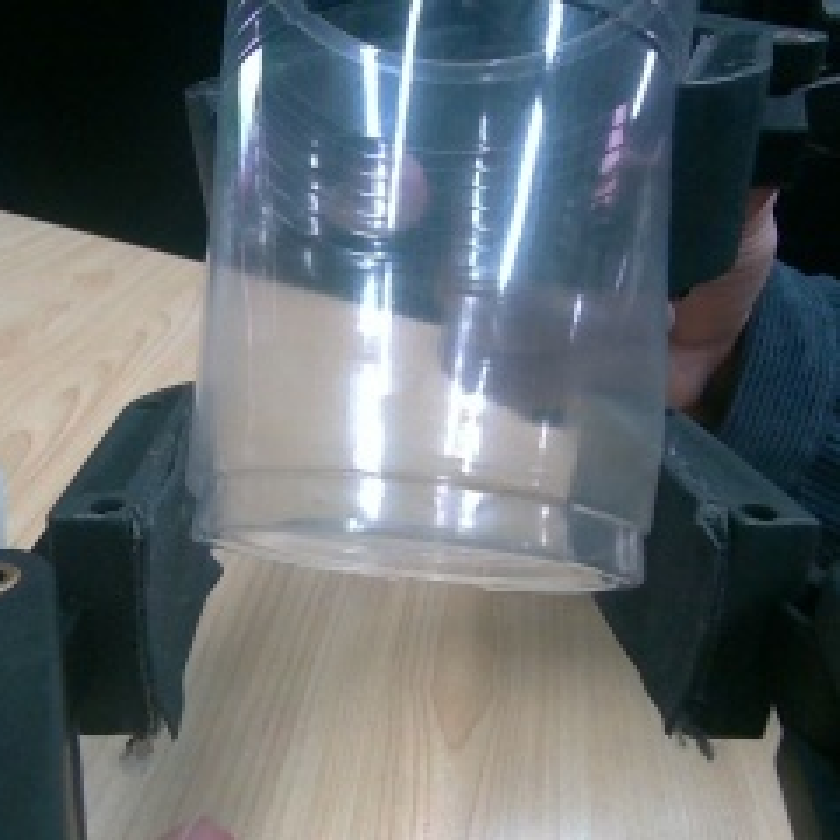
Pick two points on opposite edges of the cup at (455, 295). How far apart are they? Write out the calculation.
Physical size ≈ 4.9 cm
Edge pixels: (211, 295), (663, 295)
Size in the image = 663 − 211 = 452 px
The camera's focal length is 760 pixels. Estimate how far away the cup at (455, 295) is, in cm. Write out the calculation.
Distance = focal length × physical size ÷ size in the image = 760 × 4.9 ÷ 452 = 8.2 cm
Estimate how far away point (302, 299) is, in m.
0.078
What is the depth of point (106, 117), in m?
1.105
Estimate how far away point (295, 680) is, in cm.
27.0
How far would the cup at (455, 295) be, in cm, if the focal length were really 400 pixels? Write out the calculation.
Distance = focal length × physical size ÷ size in the image = 400 × 4.9 ÷ 452 = 4.3 cm
